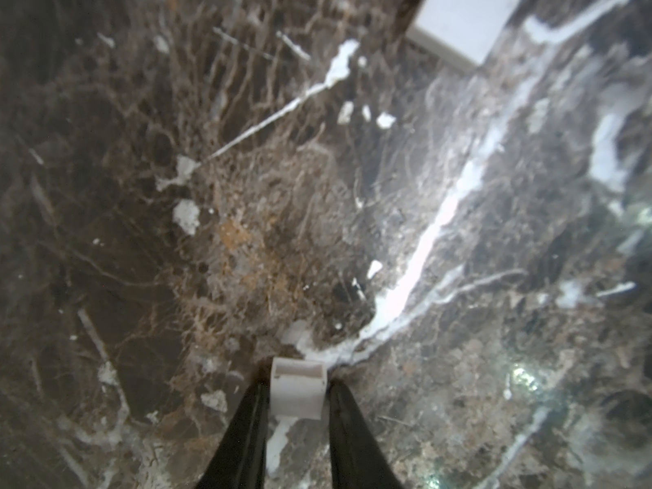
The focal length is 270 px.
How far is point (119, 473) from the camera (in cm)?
11.1
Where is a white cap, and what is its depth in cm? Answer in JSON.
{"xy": [296, 393], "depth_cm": 9.3}
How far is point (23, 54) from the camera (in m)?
0.070
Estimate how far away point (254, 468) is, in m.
0.077
